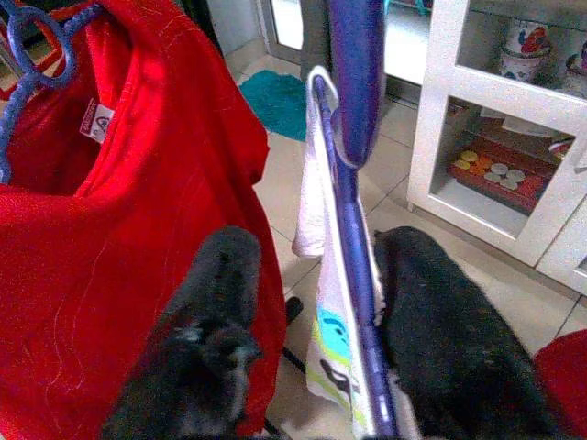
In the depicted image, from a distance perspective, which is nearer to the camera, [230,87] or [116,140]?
[116,140]

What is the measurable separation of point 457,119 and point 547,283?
46.5 centimetres

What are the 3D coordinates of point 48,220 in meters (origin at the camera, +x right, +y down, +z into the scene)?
(-0.133, 0.002, 0.198)

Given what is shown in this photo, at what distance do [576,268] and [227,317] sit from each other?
0.990 m

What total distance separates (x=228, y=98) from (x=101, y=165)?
14.7 centimetres

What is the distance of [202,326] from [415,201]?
1080 millimetres

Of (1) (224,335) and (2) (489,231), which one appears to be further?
(2) (489,231)

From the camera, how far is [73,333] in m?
0.224

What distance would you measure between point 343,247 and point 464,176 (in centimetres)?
103.9

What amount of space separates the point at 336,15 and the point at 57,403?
264 mm

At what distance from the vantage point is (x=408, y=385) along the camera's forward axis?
2.66 inches

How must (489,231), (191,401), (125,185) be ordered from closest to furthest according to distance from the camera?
(191,401)
(125,185)
(489,231)

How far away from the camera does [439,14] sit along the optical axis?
68.5 centimetres

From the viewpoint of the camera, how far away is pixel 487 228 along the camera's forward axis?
92.9cm

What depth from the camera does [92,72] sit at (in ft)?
0.942

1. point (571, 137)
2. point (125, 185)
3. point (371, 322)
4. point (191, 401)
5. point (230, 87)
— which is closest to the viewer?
point (191, 401)

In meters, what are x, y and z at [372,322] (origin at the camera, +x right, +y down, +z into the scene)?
(0.018, 0.024, 0.082)

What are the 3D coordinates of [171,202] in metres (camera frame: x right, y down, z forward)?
(-0.095, -0.011, 0.285)

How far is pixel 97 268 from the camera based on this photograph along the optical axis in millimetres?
234

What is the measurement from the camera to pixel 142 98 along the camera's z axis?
0.257 m

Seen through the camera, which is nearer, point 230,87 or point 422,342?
point 422,342

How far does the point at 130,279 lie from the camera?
25.4 centimetres

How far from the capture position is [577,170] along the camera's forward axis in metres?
0.648
